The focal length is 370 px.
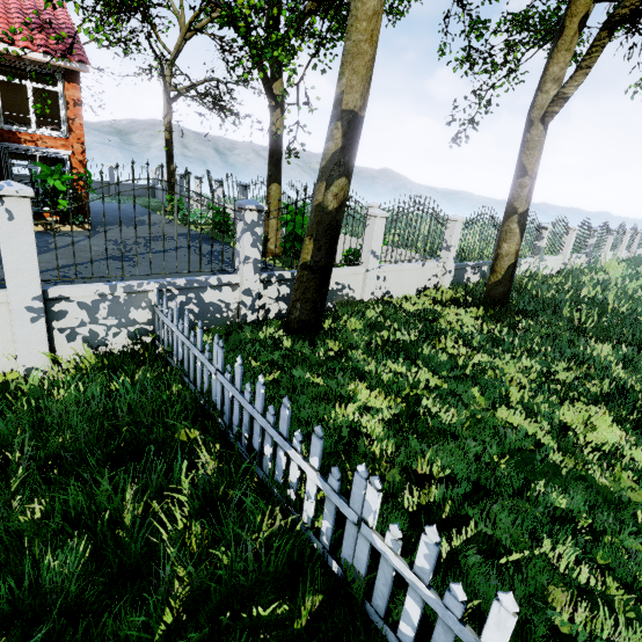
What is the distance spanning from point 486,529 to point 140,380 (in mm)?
4422

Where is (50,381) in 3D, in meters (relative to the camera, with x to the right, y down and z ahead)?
(-3.55, 0.78, 5.01)

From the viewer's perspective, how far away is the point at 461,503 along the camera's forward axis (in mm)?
3778

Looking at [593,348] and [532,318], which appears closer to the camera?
[593,348]

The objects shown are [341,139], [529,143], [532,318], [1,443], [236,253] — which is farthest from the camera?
[532,318]

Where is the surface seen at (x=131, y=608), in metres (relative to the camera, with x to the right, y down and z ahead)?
(-1.33, 2.02, 2.76)

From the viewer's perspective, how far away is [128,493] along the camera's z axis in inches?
131

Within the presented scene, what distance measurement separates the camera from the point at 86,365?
19.0 feet

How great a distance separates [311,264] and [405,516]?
165 inches

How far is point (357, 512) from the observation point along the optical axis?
105 inches

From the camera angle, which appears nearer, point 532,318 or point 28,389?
point 28,389

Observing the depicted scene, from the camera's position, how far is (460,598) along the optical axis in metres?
2.08

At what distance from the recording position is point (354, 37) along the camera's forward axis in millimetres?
5369

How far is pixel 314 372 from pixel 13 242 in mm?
4236

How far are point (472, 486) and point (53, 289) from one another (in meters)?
5.85

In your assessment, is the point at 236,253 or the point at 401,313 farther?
the point at 401,313

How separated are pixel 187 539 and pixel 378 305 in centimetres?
699

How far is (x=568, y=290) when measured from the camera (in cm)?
1293

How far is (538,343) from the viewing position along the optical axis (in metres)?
7.81

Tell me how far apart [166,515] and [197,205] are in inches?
975

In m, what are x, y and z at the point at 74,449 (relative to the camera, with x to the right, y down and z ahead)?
(-2.45, 1.26, 3.83)

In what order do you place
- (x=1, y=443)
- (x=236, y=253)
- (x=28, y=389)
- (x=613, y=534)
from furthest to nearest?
1. (x=236, y=253)
2. (x=28, y=389)
3. (x=1, y=443)
4. (x=613, y=534)

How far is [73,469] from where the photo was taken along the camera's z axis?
3.94 metres
